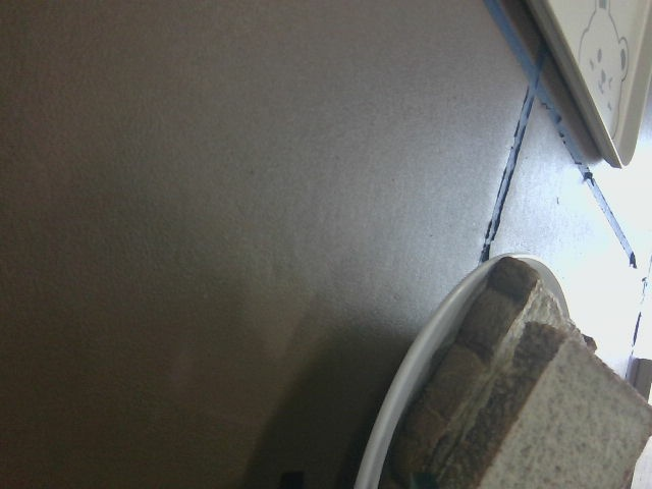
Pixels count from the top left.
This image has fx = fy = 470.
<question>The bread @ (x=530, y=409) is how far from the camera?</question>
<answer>164 millimetres</answer>
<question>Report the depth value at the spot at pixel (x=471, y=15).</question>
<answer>220 millimetres</answer>
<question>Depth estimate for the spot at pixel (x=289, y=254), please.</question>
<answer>158 millimetres</answer>
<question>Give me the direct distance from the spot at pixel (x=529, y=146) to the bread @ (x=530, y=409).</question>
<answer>170 millimetres</answer>
